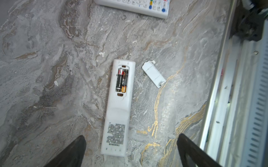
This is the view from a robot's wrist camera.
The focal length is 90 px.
In this picture, how far from the camera is the white remote control near (118, 109)? Round it.
=> About 19 centimeters
Planning a pinch grasp: is the white remote control near (118, 109) narrower than the 2.4 centimeters finger gap?
=> No
